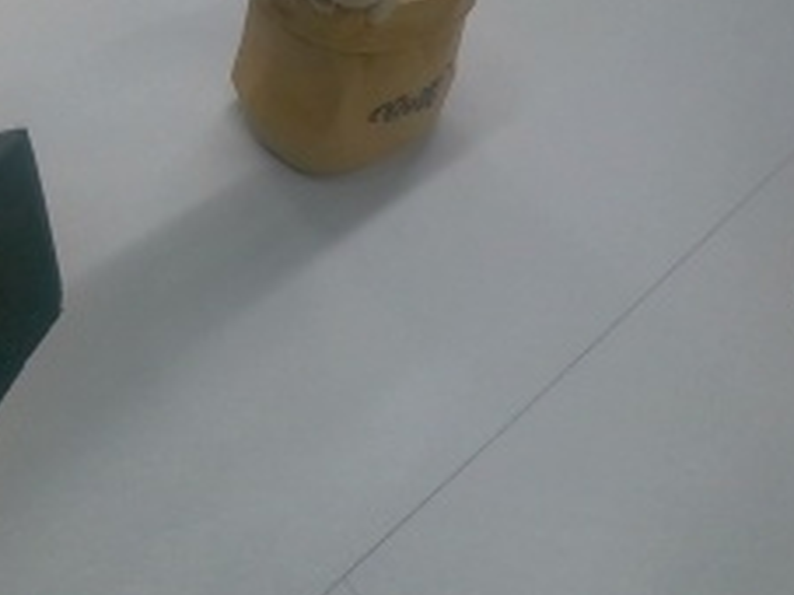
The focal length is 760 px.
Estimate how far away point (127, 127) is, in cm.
28.9
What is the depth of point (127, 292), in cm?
24.7
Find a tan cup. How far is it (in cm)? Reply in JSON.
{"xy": [341, 78], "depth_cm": 25.2}
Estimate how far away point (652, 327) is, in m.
0.273
